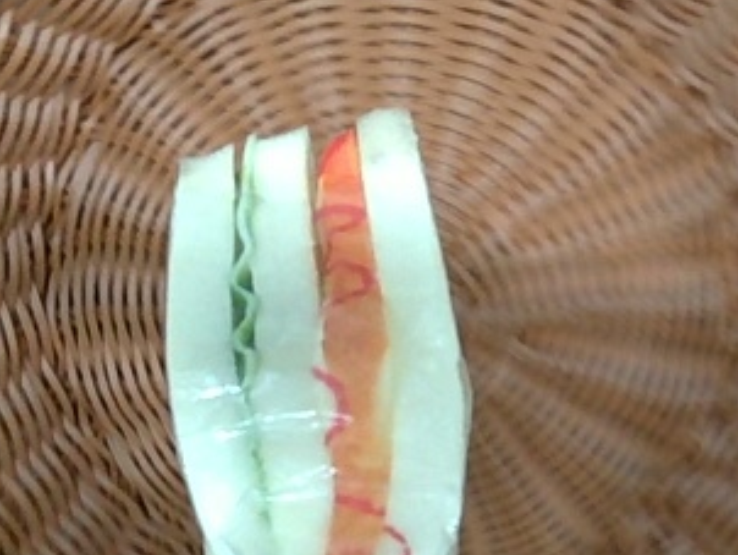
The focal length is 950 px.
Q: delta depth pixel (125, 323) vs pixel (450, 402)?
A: 147 mm
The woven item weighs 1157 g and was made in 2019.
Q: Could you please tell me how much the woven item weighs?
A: 1157 g
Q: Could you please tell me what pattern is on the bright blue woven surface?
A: The woven surface is brown, not blue.
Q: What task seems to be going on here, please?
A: Possibly picking up or placing a sandwich.
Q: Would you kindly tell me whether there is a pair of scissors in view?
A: No, there are no scissors in view.
